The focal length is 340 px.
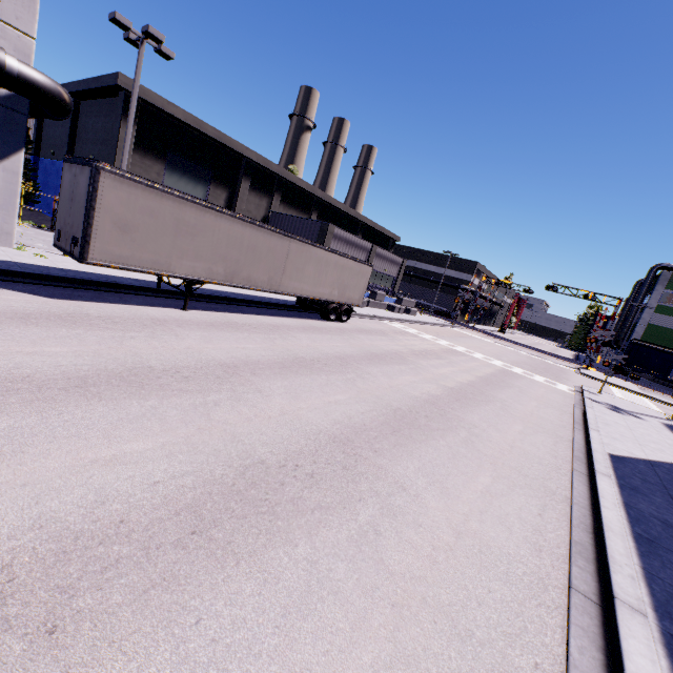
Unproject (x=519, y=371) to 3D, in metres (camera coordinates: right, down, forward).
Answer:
(12.81, 2.46, 23.48)

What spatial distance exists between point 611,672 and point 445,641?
5.87 feet

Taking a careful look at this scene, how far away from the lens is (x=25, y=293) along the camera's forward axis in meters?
9.44

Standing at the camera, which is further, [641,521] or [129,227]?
[129,227]

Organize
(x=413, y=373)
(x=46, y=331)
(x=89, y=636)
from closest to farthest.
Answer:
1. (x=89, y=636)
2. (x=46, y=331)
3. (x=413, y=373)

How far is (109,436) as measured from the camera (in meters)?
4.75

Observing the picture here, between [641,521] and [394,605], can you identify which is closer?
[394,605]

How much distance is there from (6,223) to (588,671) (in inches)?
766

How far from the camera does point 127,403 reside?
5.69 m

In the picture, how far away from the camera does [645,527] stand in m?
6.22

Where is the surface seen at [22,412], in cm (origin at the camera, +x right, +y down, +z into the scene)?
(-439, 107, 471)

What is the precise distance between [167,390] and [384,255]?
35458 mm

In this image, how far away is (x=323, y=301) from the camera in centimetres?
1880

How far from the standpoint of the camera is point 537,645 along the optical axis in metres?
3.57

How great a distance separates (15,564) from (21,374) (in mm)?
3913

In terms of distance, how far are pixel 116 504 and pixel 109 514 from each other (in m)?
0.15

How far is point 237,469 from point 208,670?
2.44m

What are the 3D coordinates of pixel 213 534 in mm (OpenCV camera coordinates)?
(-1352, 2188, 3715)

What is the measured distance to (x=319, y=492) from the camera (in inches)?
193

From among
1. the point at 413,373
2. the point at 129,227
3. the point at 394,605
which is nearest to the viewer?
the point at 394,605

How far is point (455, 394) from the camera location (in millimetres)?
12453

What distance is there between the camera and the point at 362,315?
27250 millimetres

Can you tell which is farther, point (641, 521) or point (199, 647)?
point (641, 521)
